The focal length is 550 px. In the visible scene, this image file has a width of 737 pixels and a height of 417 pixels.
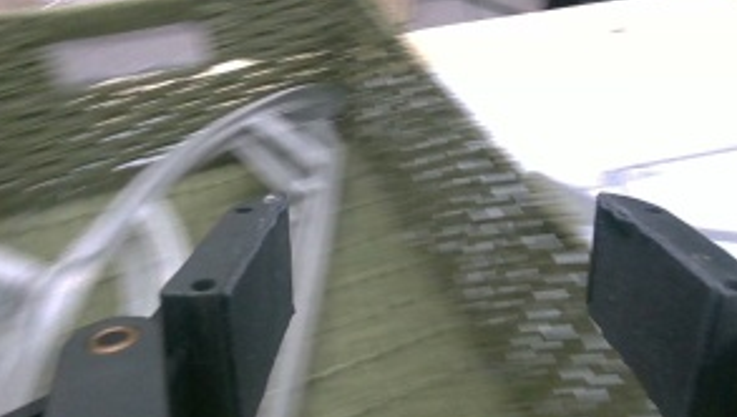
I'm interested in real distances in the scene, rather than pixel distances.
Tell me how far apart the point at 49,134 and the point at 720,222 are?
1.430 feet

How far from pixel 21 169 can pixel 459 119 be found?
26.7cm

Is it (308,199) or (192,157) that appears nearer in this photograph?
(192,157)

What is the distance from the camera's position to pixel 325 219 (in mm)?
332

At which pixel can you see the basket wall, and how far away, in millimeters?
(469, 204), 249 millimeters

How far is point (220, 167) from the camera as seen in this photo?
0.372m

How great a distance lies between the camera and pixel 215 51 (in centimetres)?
33.4

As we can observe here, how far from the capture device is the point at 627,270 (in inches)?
3.47

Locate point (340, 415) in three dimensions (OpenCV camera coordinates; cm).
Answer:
(-1.2, 9.6, 25.7)

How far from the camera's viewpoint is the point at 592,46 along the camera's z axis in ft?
1.735

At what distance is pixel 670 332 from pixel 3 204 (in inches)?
14.76

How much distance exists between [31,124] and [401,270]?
0.748ft

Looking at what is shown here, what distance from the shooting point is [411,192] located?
12.02 inches

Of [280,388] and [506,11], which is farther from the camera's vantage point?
[506,11]

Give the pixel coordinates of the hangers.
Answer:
[54,270]

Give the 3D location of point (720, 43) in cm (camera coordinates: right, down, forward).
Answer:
(37.0, -17.3, 54.5)

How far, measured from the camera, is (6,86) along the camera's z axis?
30.2 cm

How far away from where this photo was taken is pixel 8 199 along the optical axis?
0.343 meters
